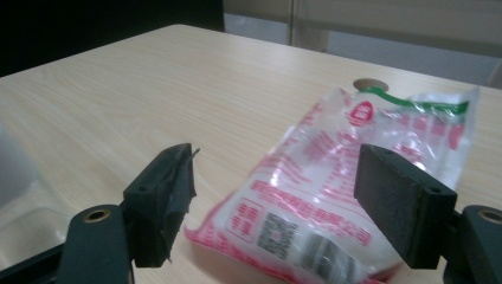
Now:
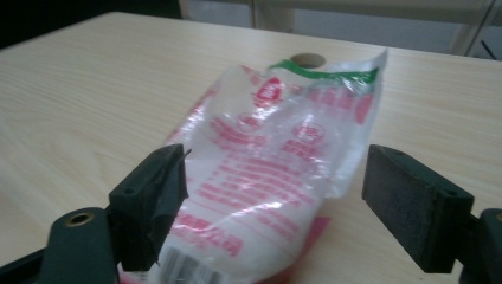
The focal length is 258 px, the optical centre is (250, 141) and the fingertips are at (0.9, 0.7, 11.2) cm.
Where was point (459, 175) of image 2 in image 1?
out of view
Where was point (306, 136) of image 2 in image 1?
[403, 153]
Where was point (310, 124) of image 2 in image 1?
[406, 145]
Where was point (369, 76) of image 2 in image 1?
[458, 108]
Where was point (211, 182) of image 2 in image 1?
[330, 185]
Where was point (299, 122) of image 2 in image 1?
[395, 140]
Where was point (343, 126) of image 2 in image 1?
[438, 149]
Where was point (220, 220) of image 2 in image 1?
[351, 216]
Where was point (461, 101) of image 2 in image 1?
out of view
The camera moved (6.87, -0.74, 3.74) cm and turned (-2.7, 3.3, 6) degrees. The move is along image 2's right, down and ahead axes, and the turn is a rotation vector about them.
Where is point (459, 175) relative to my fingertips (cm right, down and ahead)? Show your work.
Match in image 1: out of view, so can't triangulate
Estimated depth ≈ 19.2 cm
Right of the camera ≈ 15.7 cm
Down from the camera ≈ 2.6 cm
From the fingertips = (right, down, depth) − fingertips = (15.7, 2.6, 19.2) − (0.9, 0.7, 11.2) = (14.8, 1.9, 8.0) cm
Between the fingers? no
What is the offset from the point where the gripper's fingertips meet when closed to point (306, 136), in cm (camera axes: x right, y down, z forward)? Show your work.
Match in image 1: (403, 153)
Lens distortion: small
Without the rotation = (403, 153) rotated by (2.7, -3.3, -6) degrees = (383, 126)
Shift in x = 383 − 306 = 77 px
Pixels from centre = 383 − 250 = 133 px
Depth = (focal length × move right − pixels from centre × move ahead) / shift = (258 × 6.87 − 133 × 3.74) / 77 = (1772.46 − 497.42) / 77 = 1275.04 / 77 = 16.6 cm
Right of the camera = (x − centre x) × depth / focal length = (306 − 250) × 16.6 / 258 = 3.6 cm
Down from the camera = (y − centre y) × depth / focal length = (136 − 141) × 16.6 / 258 = -0.3 cm
From the fingertips = (right, down, depth) − fingertips = (3.6, -0.3, 16.6) − (0.9, 0.7, 11.2) = (2.7, -1.0, 5.4) cm
Between the fingers? no
